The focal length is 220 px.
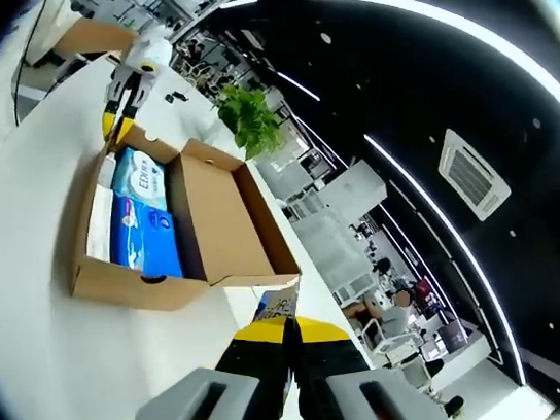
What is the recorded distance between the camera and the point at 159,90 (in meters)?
0.822

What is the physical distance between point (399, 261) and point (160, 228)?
5299 millimetres

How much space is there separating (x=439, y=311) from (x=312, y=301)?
3051 mm

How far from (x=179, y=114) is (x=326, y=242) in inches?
39.79

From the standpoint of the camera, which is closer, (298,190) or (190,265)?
(190,265)

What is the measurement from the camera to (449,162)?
6.681 feet

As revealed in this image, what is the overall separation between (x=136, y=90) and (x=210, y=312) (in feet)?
1.343

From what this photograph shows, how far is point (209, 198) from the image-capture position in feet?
1.236

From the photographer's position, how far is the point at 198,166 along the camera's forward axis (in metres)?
0.423

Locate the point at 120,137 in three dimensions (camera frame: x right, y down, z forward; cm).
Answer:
(-28.3, -13.3, 29.4)

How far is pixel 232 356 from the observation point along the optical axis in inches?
2.64

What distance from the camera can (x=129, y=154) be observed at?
12.23 inches

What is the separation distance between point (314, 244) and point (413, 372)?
238.0 centimetres

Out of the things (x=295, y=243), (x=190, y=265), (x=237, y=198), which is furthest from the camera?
(x=295, y=243)

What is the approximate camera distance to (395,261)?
4495 millimetres

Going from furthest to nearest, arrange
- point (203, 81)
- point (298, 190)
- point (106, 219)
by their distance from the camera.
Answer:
point (203, 81), point (298, 190), point (106, 219)

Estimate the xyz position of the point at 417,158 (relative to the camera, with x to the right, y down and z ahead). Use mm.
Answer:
(2220, -874, 2943)

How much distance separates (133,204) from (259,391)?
0.296 metres

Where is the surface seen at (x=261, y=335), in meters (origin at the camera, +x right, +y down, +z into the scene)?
(-0.008, 0.055, 0.084)

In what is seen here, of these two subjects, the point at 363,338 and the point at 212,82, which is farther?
the point at 212,82

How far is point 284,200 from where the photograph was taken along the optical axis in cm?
202.4

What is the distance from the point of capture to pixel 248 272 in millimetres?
313

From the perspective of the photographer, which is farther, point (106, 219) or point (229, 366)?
point (106, 219)
